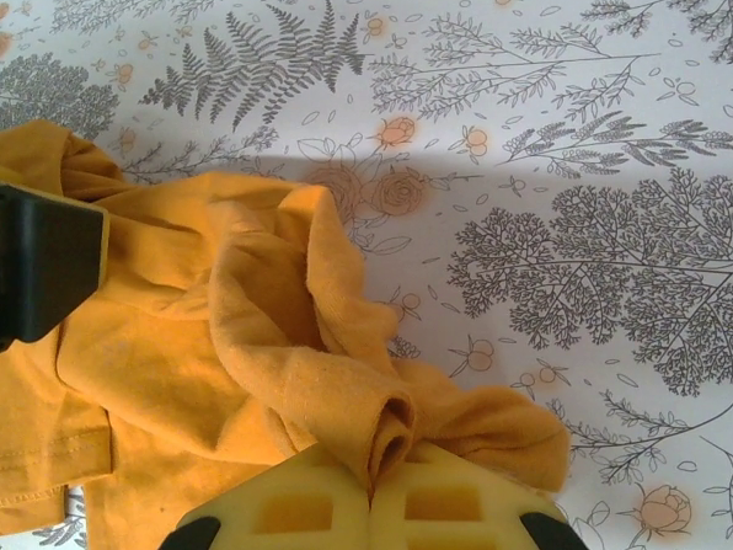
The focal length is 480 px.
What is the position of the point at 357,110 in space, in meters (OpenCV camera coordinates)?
(-0.006, -0.098, 0.286)

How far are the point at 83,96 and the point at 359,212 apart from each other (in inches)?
9.29

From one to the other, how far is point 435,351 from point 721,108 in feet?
0.613

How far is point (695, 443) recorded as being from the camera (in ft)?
0.644

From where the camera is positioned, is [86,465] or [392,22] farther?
[392,22]

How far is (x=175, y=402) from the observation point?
0.693ft

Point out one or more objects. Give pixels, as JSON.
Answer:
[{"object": "orange-yellow t-shirt", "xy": [212, 351]}]

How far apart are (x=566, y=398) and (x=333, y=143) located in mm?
184

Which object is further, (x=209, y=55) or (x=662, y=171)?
(x=209, y=55)

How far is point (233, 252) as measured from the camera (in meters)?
0.176

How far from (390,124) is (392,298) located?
0.341 feet

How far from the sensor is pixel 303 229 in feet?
0.661

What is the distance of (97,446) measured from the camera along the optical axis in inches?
9.35

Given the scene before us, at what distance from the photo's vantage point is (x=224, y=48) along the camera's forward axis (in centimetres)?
32.6

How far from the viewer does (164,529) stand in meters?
0.220

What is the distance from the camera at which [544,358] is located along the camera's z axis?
0.720 feet

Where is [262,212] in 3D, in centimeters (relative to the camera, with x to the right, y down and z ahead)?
(-4.7, -2.9, 21.8)

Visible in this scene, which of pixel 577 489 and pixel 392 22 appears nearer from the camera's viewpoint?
pixel 577 489
